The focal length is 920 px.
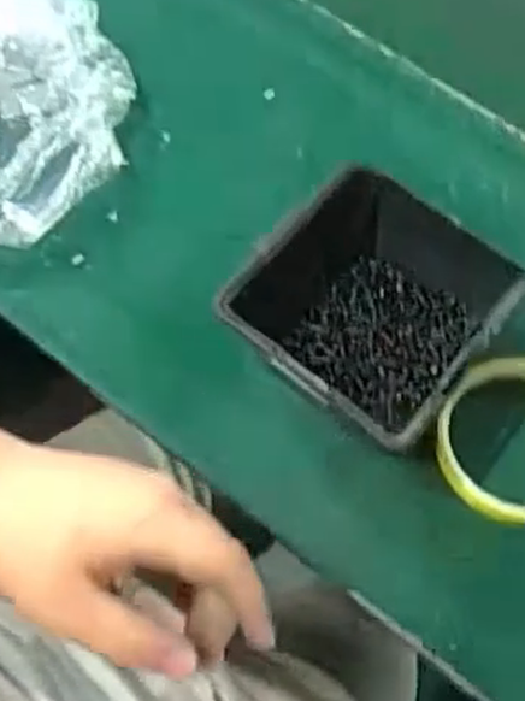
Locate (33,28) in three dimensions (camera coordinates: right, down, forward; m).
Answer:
(-0.138, -0.194, 0.559)

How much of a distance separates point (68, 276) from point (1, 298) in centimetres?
3.8

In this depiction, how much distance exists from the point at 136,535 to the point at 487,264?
0.23 meters

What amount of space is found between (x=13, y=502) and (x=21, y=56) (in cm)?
29.3

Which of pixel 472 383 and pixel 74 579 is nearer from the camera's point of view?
pixel 74 579

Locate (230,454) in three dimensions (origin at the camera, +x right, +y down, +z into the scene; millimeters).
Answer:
(-17, 54, 478)

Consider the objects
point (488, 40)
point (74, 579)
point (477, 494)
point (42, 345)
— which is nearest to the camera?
point (74, 579)

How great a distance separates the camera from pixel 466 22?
0.92 metres

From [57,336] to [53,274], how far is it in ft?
0.13

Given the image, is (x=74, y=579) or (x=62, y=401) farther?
(x=62, y=401)

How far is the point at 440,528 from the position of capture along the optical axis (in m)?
0.47

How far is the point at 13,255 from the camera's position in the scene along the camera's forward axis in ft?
1.73

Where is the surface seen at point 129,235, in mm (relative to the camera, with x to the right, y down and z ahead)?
(-77, -66, 533)

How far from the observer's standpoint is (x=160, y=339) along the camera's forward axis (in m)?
0.50

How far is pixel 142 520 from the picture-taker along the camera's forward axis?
39.2 cm

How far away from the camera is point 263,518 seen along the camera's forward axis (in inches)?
18.50

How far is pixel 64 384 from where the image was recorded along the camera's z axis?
1.683 feet

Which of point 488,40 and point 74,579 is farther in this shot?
point 488,40

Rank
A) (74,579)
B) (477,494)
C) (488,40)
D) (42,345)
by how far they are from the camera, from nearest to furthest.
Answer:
(74,579), (477,494), (42,345), (488,40)

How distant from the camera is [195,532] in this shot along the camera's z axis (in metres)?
0.39

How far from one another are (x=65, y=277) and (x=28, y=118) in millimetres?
111

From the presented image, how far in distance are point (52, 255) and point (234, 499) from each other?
176mm

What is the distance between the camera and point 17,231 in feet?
1.72
